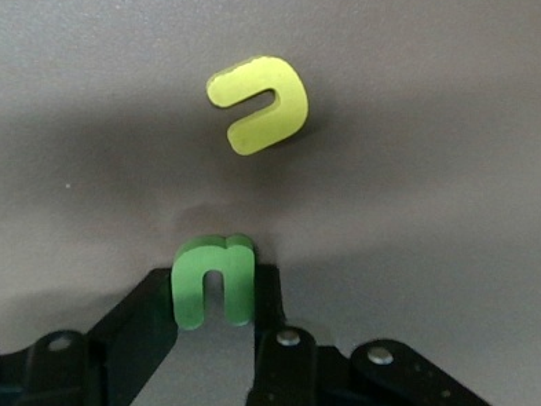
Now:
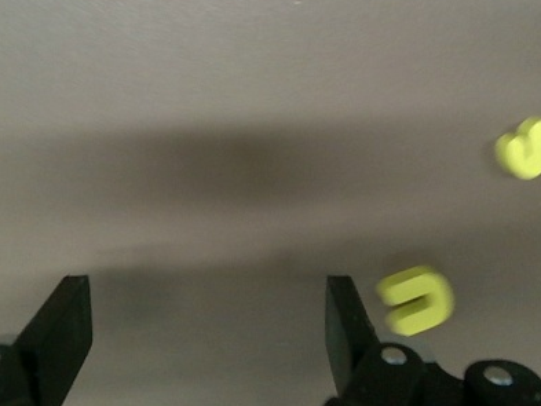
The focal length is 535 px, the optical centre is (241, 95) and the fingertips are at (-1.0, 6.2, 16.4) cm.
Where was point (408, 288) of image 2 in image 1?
[247, 79]
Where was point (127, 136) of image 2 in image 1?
out of view
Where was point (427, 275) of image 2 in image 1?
[271, 59]
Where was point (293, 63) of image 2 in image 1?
out of view
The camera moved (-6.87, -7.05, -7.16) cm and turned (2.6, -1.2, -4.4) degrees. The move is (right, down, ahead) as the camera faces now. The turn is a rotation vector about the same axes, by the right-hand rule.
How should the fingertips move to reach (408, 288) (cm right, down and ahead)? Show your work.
Match in image 1: (247, 79)
Lens distortion: small
Without the rotation = (247, 79) rotated by (-2.6, 1.2, 4.4) degrees = (258, 104)
Parallax in y = 104 - 288 = -184 px
Pixels from centre = 104 - 95 = 9 px
Depth = (focal length * move down - pixels from centre * move ahead) / parallax = (535 * (-7.05) - 9 * (-7.16)) / (-184) = (-3771.75 - (-64.44)) / (-184) = -3707.31 / (-184) = 20.1 cm
Right of the camera = (x - centre x) * depth / focal length = (408 - 241) * 20.1 / 535 = 6.3 cm
Down from the camera = (y - centre y) * depth / focal length = (288 - 95) * 20.1 / 535 = 7.3 cm
From the fingertips = (right, down, depth) - fingertips = (6.3, 7.3, 20.1) - (-1.0, 6.2, 16.4) = (7.3, 1.1, 3.7) cm
Between the fingers? no
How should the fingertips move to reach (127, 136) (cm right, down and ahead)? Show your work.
Match in image 1: out of view, so can't triangulate
Depth ≈ 20.1 cm
Right of the camera = (x - centre x) * depth / focal length = (127 - 241) * 20.1 / 535 = -4.3 cm
Down from the camera = (y - centre y) * depth / focal length = (136 - 95) * 20.1 / 535 = 1.5 cm
From the fingertips = (right, down, depth) - fingertips = (-4.3, 1.5, 20.1) - (-1.0, 6.2, 16.4) = (-3.3, -4.7, 3.7) cm
Between the fingers? no
